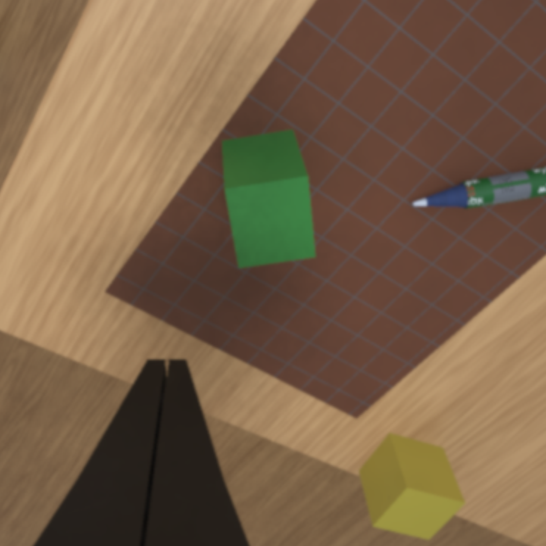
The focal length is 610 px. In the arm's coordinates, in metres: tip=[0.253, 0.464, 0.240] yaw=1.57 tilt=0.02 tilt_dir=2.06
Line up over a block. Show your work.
Block: at (268, 199)
Where the gripper would land: (189, 68)
Offset right in the image ~ 0.044 m
Offset up in the image ~ -0.051 m
Image right, in the arm's axes = (cos(yaw), sin(yaw)) = (cos(1.57), sin(1.57)) = (0.001, 1.000)
Image up, in the arm's axes = (-sin(yaw), cos(yaw)) = (-1.000, 0.001)
Move = offset right * image right + offset up * image up = 0.044 * (0.001, 1.000) + (-0.051) * (-1.000, 0.001) = (0.051, 0.044) m
New position = tip + move = (0.253, 0.464) + (0.051, 0.044) = (0.304, 0.508) m
Length of the move = sqrt(0.051**2 + 0.044**2) = 0.067 m
Lined up already (within 0.02 m)? 0.067 >= 0.02, so no
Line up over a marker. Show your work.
Marker: at (537, 183)
Where the gripper would land: (189, 68)
Offset right in the image ~ 0.220 m
Offset up in the image ~ -0.064 m
Image right, in the arm's axes = (cos(yaw), sin(yaw)) = (cos(1.57), sin(1.57)) = (0.001, 1.000)
Image up, in the arm's axes = (-sin(yaw), cos(yaw)) = (-1.000, 0.001)
Move = offset right * image right + offset up * image up = 0.220 * (0.001, 1.000) + (-0.064) * (-1.000, 0.001) = (0.064, 0.220) m
New position = tip + move = (0.253, 0.464) + (0.064, 0.220) = (0.317, 0.684) m
Length of the move = sqrt(0.064**2 + 0.220**2) = 0.229 m
Lined up already (within 0.02 m)? 0.229 >= 0.02, so no
